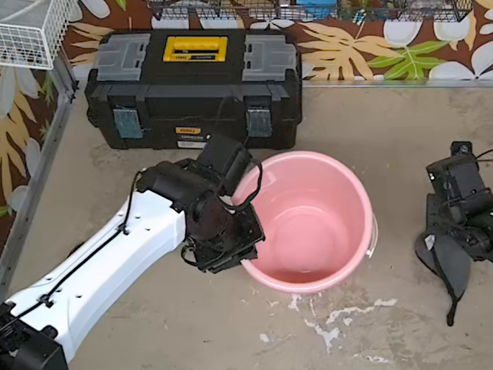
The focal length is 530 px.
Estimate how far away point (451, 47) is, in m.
1.198
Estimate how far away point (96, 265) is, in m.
0.486
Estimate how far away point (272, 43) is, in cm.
106.4
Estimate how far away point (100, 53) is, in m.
1.048
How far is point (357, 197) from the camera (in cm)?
80.1
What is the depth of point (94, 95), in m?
0.980
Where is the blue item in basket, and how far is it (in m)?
(318, 2), 0.962 m
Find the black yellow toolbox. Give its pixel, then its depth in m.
(151, 89), 0.983 m
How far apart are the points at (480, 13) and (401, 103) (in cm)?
25.5
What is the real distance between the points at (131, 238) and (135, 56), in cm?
59.1
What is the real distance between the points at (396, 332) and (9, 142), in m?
0.805
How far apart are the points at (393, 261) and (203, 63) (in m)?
0.518
